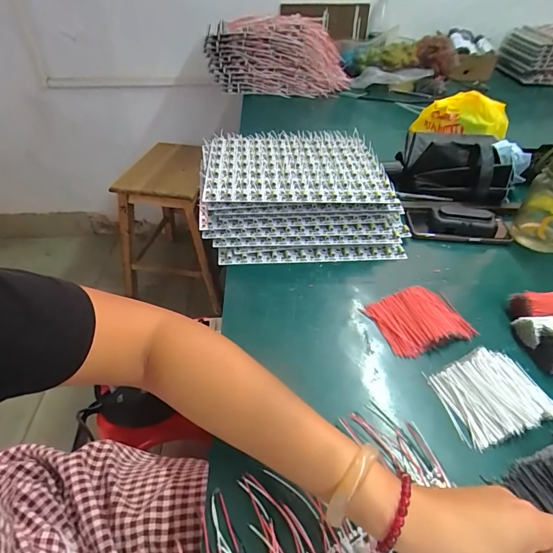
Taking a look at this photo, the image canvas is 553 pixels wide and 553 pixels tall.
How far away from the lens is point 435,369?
1.400ft

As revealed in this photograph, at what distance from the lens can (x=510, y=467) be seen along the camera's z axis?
13.50 inches

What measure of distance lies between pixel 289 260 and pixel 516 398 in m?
0.33

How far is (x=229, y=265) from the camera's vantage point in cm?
55.1

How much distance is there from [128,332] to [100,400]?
51.5 centimetres

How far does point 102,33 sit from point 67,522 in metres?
1.35

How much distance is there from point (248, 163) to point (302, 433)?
1.565 ft

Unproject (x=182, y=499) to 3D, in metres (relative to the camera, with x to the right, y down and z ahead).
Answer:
(-0.097, 0.229, 0.382)

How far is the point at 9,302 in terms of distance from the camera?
0.23 meters

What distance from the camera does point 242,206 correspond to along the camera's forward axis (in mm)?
551

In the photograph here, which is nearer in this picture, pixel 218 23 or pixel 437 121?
pixel 437 121

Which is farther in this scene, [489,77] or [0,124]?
[0,124]

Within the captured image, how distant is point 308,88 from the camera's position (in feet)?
3.65

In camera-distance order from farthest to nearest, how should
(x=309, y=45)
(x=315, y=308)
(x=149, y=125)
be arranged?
1. (x=149, y=125)
2. (x=309, y=45)
3. (x=315, y=308)

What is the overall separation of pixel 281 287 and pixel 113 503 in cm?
31.1

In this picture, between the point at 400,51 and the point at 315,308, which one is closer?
the point at 315,308

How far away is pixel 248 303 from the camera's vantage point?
1.623 ft

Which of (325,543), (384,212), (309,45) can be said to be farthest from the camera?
(309,45)

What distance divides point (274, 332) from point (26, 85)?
147.9 cm

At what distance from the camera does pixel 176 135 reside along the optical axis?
134.6 centimetres

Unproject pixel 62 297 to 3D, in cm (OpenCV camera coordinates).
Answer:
(-15.2, 1.5, 26.5)

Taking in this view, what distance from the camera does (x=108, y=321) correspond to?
28.3cm

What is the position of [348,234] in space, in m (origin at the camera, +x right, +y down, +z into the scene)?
(0.110, -0.065, 0.573)
